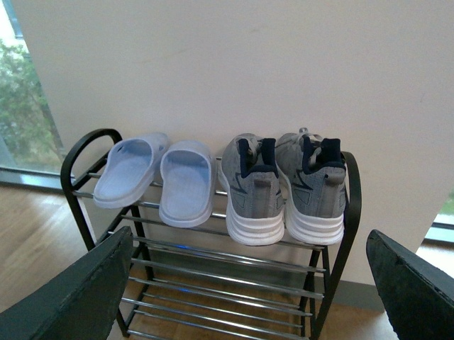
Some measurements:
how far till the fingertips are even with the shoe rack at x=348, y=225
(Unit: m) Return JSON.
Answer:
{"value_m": 0.193}
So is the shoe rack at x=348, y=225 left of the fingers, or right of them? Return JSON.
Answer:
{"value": "right"}
